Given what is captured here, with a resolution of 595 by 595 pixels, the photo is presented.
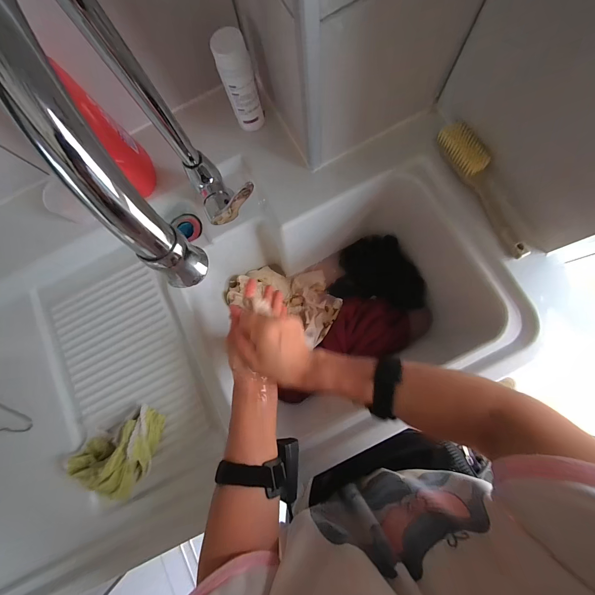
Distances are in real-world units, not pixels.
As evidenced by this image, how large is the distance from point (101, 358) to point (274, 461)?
0.353m

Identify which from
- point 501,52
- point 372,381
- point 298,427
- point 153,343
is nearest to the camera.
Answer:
point 372,381

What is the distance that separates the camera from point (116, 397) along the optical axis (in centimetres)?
47.0

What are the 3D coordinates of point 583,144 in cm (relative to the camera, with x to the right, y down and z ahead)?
(32.9, -17.7, 32.4)

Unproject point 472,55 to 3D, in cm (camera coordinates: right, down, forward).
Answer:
(23.9, -33.2, 38.7)

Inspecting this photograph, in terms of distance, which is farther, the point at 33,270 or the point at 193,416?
the point at 33,270

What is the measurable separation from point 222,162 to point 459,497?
1.876ft

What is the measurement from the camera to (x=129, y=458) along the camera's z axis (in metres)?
0.399

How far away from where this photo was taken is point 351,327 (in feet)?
1.885

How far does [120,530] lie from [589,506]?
0.564m

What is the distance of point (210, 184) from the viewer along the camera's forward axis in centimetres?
40.7

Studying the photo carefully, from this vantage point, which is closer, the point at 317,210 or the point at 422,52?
the point at 422,52

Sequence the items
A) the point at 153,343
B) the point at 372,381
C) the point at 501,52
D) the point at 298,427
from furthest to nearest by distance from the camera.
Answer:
the point at 298,427 > the point at 153,343 > the point at 501,52 > the point at 372,381

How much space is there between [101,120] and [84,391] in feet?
1.375

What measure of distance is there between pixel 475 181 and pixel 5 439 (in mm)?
1071

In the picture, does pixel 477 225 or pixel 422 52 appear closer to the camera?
pixel 422 52

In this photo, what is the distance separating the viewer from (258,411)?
346 millimetres

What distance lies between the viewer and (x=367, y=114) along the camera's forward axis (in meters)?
0.426

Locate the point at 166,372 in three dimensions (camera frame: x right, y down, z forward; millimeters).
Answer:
(-222, 126, 476)

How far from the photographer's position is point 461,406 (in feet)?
0.832

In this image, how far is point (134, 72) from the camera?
0.244 metres

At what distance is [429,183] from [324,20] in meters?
0.290

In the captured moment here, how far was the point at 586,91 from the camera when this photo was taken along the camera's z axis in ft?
1.001
